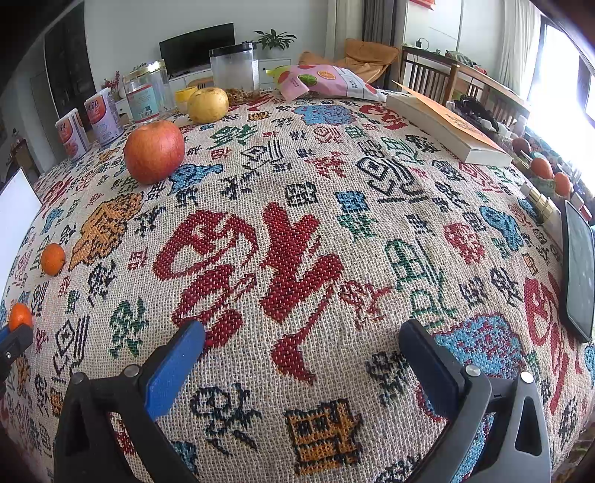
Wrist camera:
**Question:** the depth at the cloth at pixel 297,193? In cm, please. Reply in plain English.
**Answer:** Around 16.9 centimetres.

**Question:** what is distance of the spot at pixel 382,94 to the camera
In cm, please. Reply in plain English.
**Answer:** 33.8 centimetres from the camera.

**Question:** Estimate depth: the spot at pixel 492,233. In cm, please. Reply in plain English.
**Answer:** Approximately 15.1 centimetres.

**Question:** How far away from the viewer does the spot at pixel 277,237 sit? In cm, please. Reply in plain English.
**Answer:** 14.6 centimetres from the camera.

